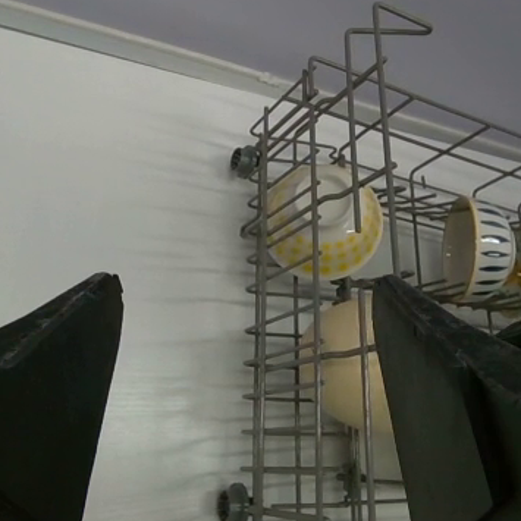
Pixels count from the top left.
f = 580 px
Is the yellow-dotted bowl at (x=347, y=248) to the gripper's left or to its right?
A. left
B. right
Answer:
B.
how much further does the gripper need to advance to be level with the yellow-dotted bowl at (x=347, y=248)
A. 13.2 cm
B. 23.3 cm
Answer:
B.
